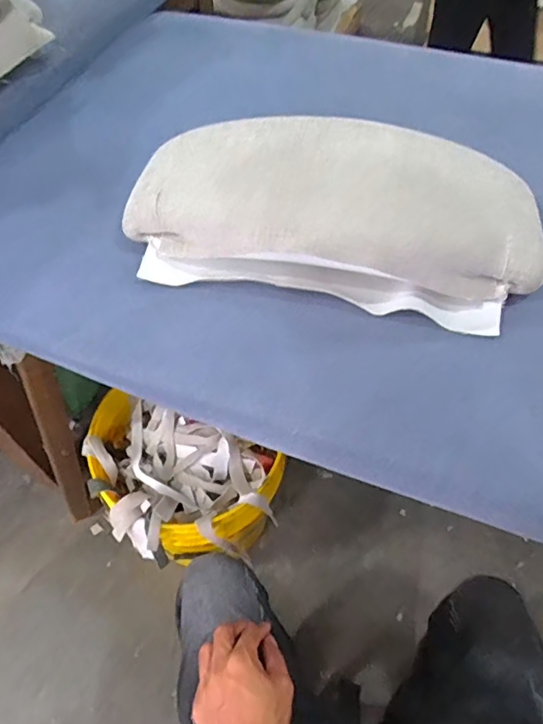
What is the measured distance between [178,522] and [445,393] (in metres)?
0.475

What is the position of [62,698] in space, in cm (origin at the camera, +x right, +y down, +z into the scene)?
(-38.8, 62.3, 94.9)

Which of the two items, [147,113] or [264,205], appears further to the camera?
[147,113]

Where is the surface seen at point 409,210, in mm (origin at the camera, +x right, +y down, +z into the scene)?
(141, -154, 511)

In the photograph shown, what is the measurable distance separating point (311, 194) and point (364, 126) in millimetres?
144

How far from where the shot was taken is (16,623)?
1002mm

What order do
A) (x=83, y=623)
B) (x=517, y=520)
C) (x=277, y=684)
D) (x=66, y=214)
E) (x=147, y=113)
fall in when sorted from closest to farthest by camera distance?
(x=517, y=520) → (x=277, y=684) → (x=66, y=214) → (x=147, y=113) → (x=83, y=623)

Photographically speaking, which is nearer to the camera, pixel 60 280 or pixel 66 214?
pixel 60 280

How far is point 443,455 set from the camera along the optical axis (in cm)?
45.0

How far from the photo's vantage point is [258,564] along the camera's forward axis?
3.693 feet

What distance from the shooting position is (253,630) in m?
0.531

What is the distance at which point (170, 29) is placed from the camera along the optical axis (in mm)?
844

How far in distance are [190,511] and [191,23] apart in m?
0.824

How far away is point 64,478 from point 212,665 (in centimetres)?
54.4

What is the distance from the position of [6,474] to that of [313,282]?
1022 mm

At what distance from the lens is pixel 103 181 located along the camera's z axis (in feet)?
2.022

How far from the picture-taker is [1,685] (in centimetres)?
94.4

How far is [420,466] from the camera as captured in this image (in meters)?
0.443

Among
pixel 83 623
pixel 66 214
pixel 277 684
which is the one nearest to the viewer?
pixel 277 684

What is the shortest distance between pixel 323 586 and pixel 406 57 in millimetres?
1016

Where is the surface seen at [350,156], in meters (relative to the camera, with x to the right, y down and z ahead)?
(0.087, -0.226, 0.553)

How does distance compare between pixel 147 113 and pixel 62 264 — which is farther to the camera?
pixel 147 113

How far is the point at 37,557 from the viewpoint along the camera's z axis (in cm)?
108.4
